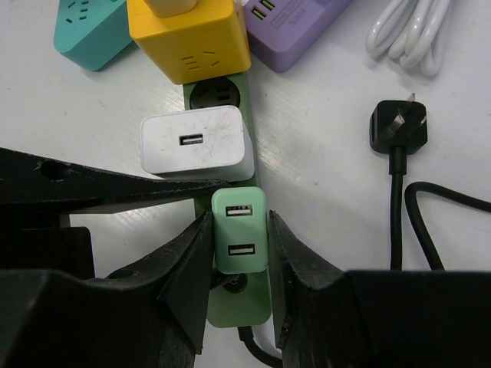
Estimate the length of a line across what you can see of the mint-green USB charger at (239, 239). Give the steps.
Actual size ≈ 4.0 cm
Endpoints: (238, 187), (241, 273)
Size in the image = sqrt((241 - 238)^2 + (273 - 187)^2) = 86 px
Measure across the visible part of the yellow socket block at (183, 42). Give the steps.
Actual size ≈ 6.5 cm
Endpoints: (136, 42), (247, 42)
Size in the image = 247 - 136 = 111 px
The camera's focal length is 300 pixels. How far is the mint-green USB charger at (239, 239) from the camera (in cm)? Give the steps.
Distance from the camera = focal length * actual size / size in the image = 300 * 4.0 / 86 = 14.0 cm
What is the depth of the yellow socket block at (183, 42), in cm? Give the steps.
Distance from the camera = focal length * actual size / size in the image = 300 * 6.5 / 111 = 17.6 cm
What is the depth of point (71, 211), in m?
0.132
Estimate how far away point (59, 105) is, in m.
0.265
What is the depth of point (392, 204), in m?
0.204
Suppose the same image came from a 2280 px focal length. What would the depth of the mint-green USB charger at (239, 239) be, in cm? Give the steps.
Distance from the camera = focal length * actual size / size in the image = 2280 * 4.0 / 86 = 106.0 cm
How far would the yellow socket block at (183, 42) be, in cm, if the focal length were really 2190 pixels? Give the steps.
Distance from the camera = focal length * actual size / size in the image = 2190 * 6.5 / 111 = 128.2 cm
